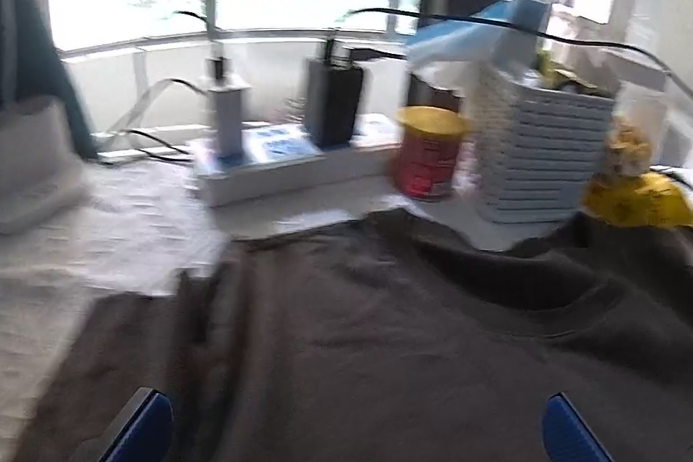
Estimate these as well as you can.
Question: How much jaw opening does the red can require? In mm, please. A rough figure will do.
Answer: about 46 millimeters

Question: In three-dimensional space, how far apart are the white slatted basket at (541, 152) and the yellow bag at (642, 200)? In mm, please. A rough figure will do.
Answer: about 112 millimeters

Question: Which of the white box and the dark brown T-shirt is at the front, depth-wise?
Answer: the dark brown T-shirt

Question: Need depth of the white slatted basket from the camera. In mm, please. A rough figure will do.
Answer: about 293 millimeters

